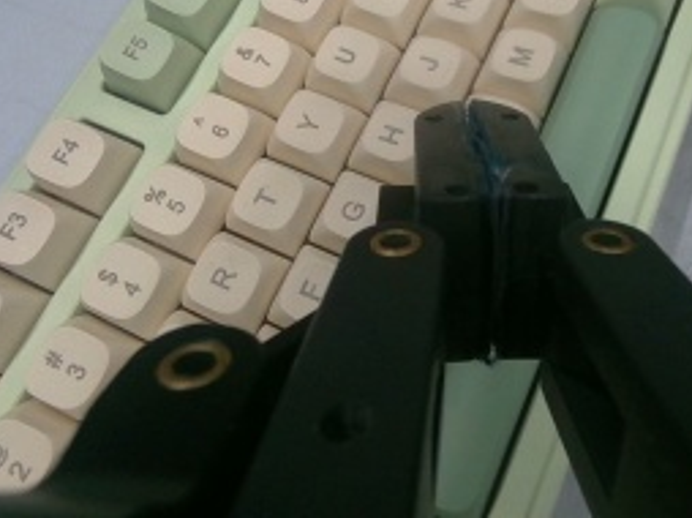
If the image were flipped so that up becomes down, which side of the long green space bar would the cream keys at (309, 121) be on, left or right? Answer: Left
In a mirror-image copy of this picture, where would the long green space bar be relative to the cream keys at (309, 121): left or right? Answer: Left
